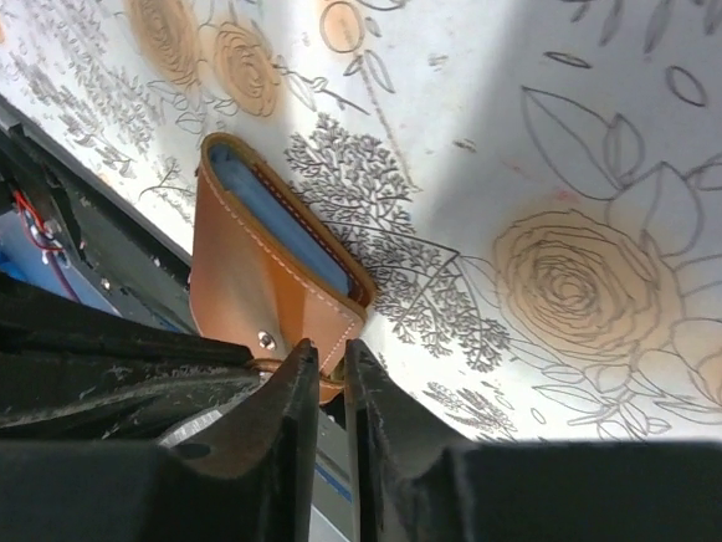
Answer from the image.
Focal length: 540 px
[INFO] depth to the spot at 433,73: 0.113 m
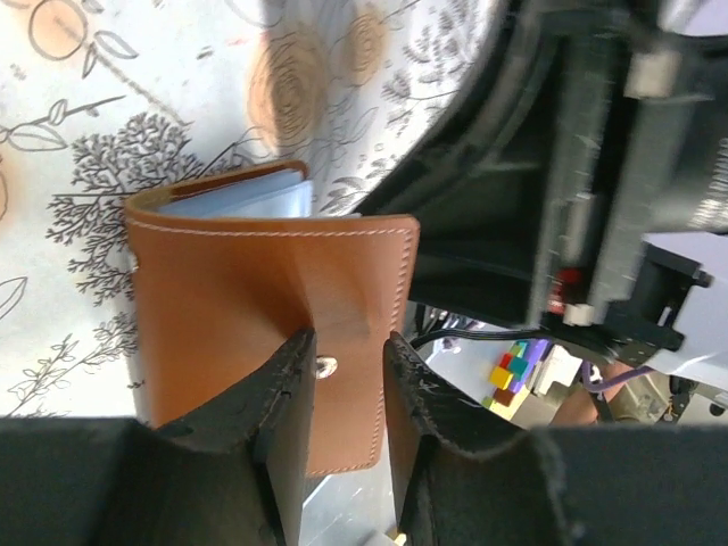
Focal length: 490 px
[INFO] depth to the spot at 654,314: 0.323 m
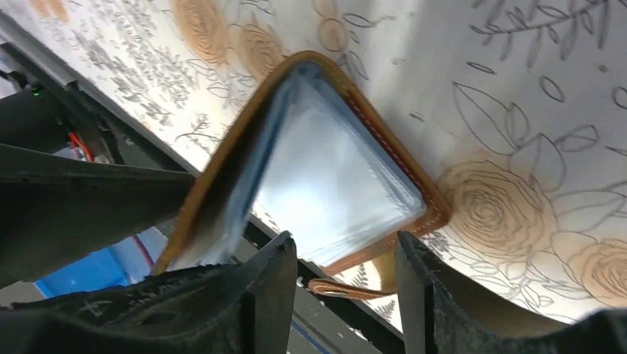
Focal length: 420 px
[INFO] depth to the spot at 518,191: 0.120 m
